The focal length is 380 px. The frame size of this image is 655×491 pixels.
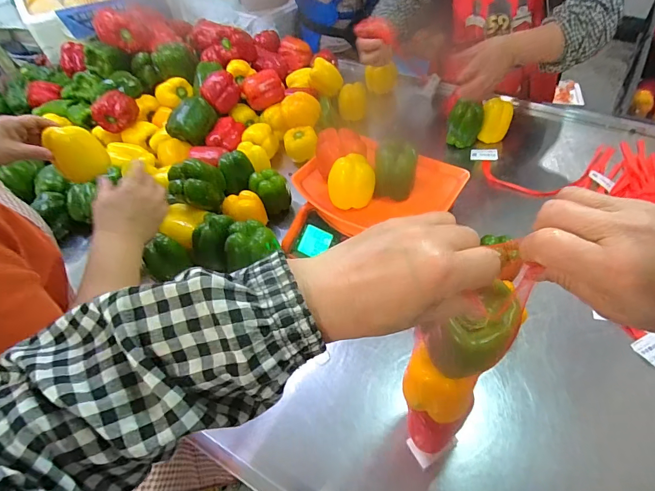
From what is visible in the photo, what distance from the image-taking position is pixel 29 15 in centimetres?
133.1

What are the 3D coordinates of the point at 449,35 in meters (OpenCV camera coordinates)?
(0.339, -0.579, 1.019)

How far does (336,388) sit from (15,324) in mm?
396

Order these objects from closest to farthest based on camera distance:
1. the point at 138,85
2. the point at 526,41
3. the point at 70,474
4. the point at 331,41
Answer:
1. the point at 70,474
2. the point at 526,41
3. the point at 138,85
4. the point at 331,41

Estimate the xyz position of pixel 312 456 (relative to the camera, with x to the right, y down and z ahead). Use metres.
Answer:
(-0.019, 0.297, 0.538)

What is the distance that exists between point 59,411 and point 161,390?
0.155 feet

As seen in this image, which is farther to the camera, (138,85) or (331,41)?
(331,41)

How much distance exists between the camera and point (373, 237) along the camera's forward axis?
0.240 meters

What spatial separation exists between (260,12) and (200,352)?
1.600 meters

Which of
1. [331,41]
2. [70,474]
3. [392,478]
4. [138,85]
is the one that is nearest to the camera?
[70,474]

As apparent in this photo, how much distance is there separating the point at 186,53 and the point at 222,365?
3.460 feet

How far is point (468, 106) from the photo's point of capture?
2.901 feet

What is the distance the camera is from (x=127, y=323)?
211 mm

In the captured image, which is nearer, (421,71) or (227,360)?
(227,360)

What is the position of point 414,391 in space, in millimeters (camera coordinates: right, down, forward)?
(99, 164, 419)

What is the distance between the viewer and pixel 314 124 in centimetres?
97.1

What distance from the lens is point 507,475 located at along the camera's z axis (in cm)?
51.4

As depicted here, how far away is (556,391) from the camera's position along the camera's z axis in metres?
0.555

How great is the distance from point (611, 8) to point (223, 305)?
0.978 m

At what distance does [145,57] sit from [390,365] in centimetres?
104.1

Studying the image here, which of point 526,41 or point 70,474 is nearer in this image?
point 70,474

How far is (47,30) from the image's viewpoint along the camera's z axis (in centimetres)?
133.8

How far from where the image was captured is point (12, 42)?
1.447 metres
